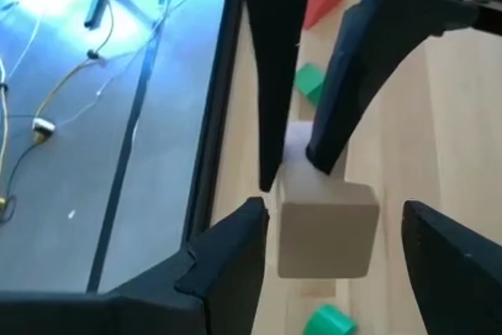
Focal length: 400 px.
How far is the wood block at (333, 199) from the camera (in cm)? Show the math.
Real span: about 3.1 cm
Endpoints: (276, 199), (375, 199)
Span in the image = 375 - 276 = 99 px
Depth = focal length * real span / span in the image = 400 * 3.1 / 99 = 12.5 cm
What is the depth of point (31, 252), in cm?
196.2
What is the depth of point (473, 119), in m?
0.35
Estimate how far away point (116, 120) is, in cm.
215.0
